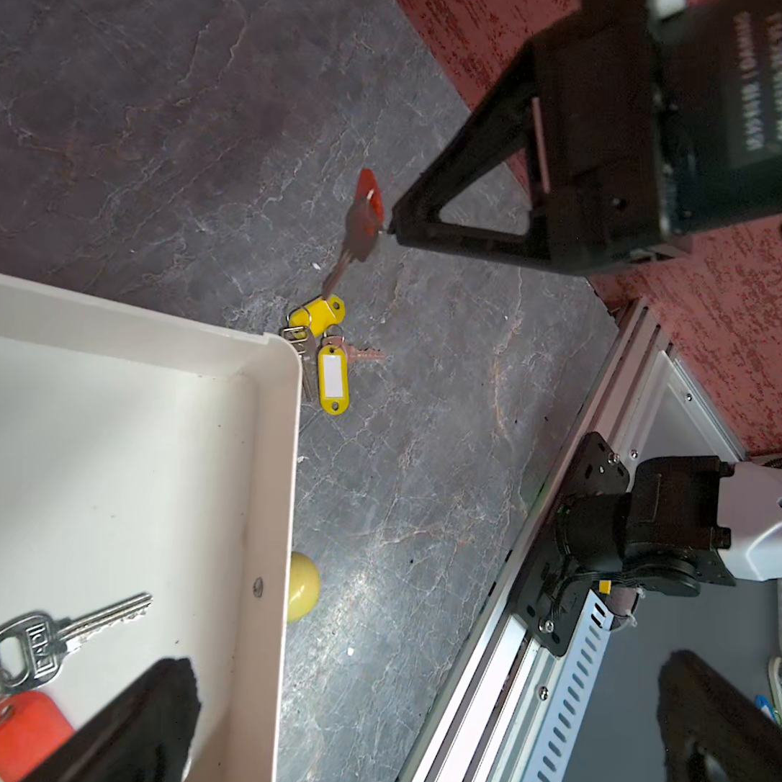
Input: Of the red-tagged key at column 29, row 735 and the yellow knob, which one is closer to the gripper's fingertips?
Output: yellow knob
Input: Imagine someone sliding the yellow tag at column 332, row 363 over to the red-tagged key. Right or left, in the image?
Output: left
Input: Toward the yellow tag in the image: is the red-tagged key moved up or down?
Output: up
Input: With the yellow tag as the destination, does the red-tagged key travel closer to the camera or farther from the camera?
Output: farther
